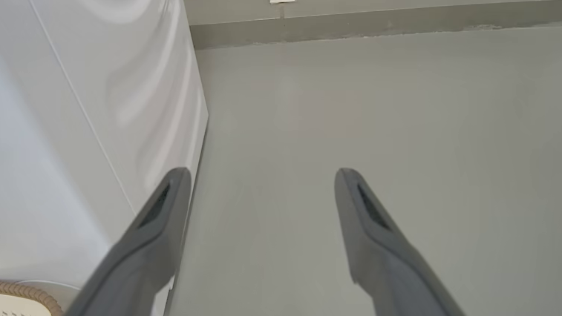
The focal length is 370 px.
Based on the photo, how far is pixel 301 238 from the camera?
1.916 feet

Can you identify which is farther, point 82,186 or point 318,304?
point 318,304

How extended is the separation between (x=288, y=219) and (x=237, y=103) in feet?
1.180

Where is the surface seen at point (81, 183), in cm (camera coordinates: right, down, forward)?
(-16.6, 2.1, 29.0)

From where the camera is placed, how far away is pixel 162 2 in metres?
0.520

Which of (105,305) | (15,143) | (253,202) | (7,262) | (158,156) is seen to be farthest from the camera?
(253,202)

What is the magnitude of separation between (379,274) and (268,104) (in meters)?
0.791

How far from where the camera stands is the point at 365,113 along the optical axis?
0.811 metres

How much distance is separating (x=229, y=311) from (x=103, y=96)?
334mm

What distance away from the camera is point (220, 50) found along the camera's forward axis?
107.0 cm

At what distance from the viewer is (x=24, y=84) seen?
22.4cm

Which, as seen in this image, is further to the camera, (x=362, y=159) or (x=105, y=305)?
(x=362, y=159)

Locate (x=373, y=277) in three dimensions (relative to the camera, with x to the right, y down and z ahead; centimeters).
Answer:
(2.0, 2.6, 8.3)

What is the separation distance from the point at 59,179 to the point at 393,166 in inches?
22.06

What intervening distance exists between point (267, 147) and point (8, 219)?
0.490m

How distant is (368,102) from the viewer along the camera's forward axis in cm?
83.9

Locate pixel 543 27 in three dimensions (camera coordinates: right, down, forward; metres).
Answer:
(0.725, -0.362, 1.050)

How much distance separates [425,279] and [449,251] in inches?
21.36

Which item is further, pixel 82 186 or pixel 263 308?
pixel 263 308

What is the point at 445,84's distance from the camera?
871 mm

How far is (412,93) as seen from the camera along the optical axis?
2.809ft

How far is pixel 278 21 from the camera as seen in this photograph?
3.398ft

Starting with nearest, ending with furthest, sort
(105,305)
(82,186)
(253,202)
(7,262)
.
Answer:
(105,305) → (82,186) → (7,262) → (253,202)
